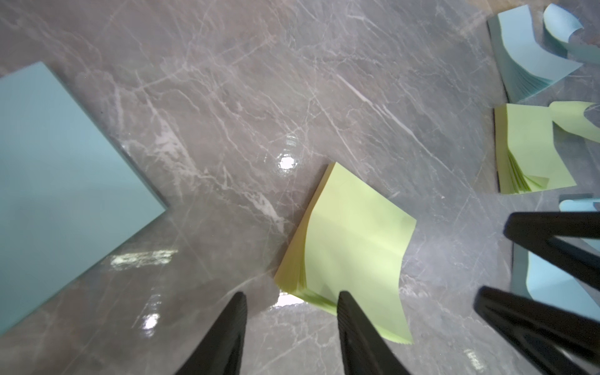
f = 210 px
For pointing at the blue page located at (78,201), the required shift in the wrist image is up.
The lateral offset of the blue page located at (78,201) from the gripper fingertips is 93 millimetres left.
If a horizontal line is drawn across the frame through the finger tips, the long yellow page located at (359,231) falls above it.
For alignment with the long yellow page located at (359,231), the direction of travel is right.
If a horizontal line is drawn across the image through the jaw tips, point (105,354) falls below it.
